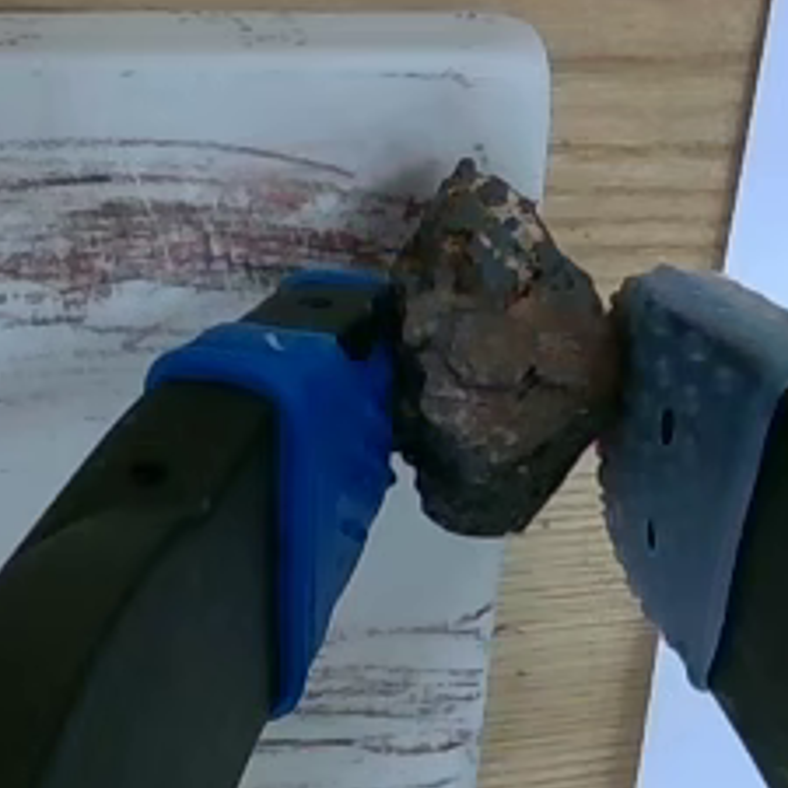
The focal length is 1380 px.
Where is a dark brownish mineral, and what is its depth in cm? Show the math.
Pixel: (502, 348)
Edge pixels: (397, 350), (618, 350)
Span in the image = 618 - 397 = 221 px
Physical span ≈ 2.3 cm
Depth = focal length · physical span / span in the image = 1380 · 2.3 / 221 = 14.4 cm
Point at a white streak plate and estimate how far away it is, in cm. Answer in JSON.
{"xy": [15, 166], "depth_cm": 11.0}
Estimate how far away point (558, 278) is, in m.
0.137
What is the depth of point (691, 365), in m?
0.128
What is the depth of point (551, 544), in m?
0.152
